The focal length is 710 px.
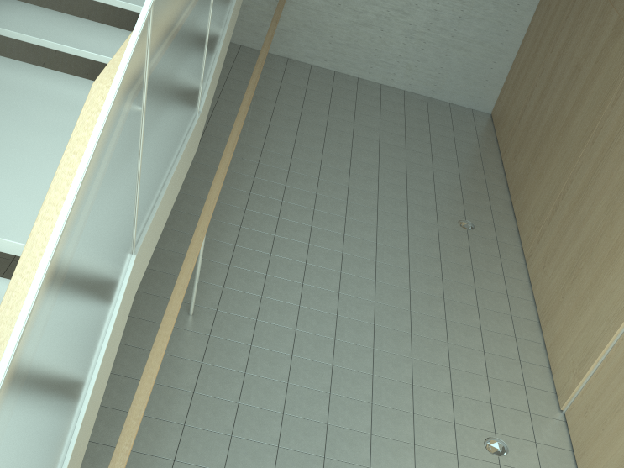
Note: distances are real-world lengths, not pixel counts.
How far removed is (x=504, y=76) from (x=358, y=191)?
3621mm

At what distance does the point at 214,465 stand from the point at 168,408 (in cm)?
56

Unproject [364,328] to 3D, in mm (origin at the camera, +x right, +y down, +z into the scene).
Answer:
(442, 758, 5971)

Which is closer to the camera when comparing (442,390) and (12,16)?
(12,16)

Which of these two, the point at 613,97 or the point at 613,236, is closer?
the point at 613,236

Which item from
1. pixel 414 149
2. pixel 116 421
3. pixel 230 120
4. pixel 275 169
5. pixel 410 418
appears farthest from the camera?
pixel 414 149

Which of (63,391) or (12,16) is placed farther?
(12,16)

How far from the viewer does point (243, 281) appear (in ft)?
20.0

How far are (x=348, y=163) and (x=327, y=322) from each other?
9.56ft

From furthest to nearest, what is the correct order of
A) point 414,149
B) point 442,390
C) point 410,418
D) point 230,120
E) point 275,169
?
point 414,149 → point 230,120 → point 275,169 → point 442,390 → point 410,418

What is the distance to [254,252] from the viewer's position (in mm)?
6509

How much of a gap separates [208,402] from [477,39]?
7.10 m

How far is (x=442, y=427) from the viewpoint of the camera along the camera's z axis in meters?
5.17

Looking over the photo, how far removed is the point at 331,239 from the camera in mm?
7005

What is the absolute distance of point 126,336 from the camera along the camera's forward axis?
5173mm

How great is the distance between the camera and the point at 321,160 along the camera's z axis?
8.33 metres

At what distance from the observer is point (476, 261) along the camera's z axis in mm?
7334

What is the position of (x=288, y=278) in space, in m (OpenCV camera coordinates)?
(-0.20, 0.38, 6.30)

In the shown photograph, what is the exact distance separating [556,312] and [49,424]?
16.8 feet

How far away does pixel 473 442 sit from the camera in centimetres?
512

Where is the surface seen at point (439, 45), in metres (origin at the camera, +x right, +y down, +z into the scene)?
(1.63, -2.30, 10.40)

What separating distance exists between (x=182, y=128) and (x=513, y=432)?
325cm

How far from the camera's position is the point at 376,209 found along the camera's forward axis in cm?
771
